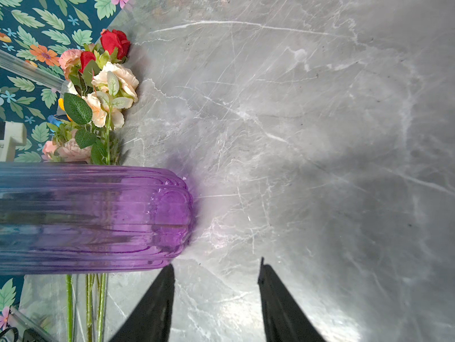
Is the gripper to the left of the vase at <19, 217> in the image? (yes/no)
No.

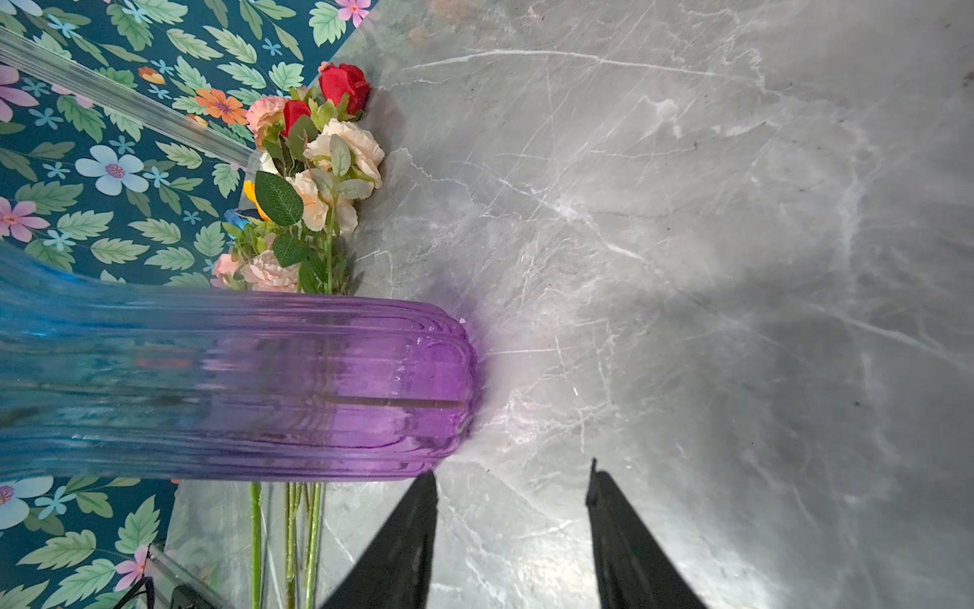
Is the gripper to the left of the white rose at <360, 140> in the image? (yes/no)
No.

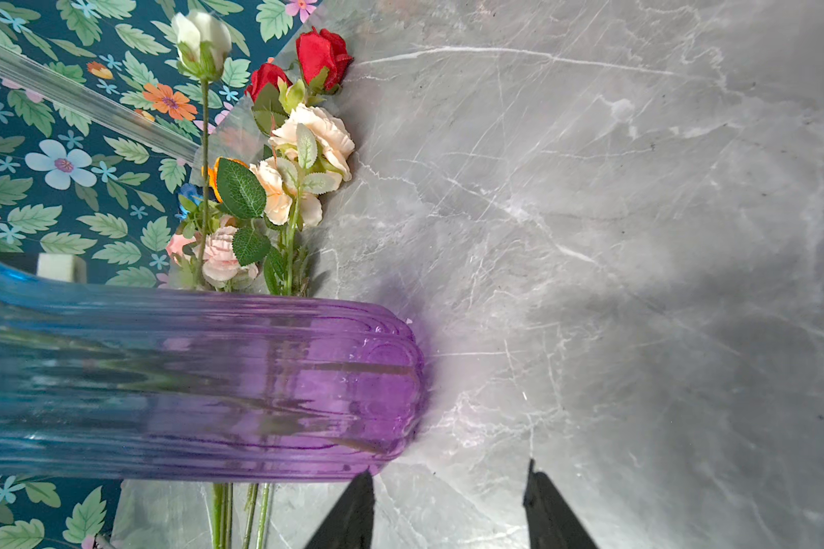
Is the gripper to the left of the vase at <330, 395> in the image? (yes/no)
No.

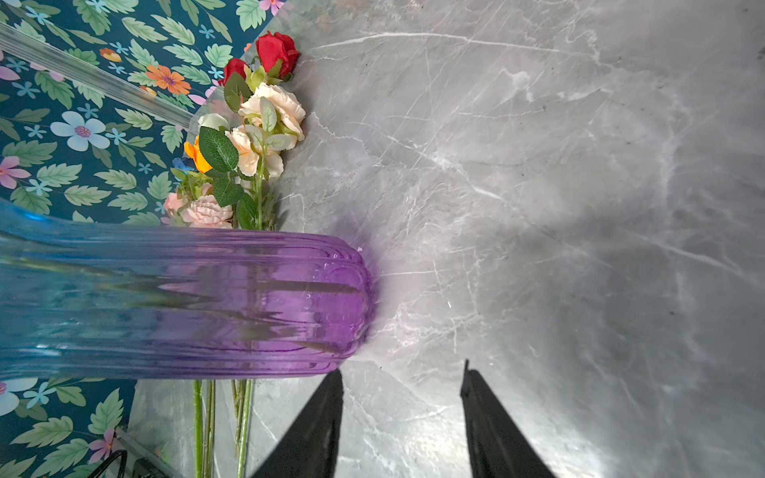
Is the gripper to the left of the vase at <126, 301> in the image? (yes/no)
No.

